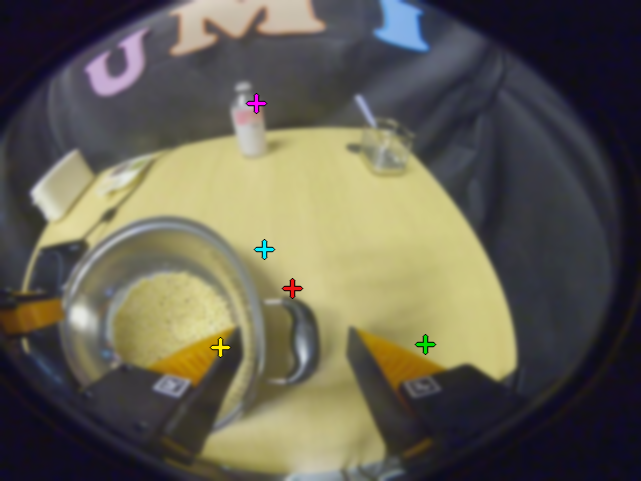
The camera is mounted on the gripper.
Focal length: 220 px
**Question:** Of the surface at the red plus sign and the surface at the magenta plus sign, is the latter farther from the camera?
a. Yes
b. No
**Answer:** a. Yes

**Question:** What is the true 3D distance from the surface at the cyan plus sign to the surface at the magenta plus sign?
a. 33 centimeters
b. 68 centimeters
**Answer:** a. 33 centimeters

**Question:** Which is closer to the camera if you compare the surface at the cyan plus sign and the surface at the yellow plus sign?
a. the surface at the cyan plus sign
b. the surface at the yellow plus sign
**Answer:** b. the surface at the yellow plus sign

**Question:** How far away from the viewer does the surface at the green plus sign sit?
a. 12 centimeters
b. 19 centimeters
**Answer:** b. 19 centimeters

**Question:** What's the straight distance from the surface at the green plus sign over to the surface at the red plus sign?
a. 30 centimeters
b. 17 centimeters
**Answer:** b. 17 centimeters

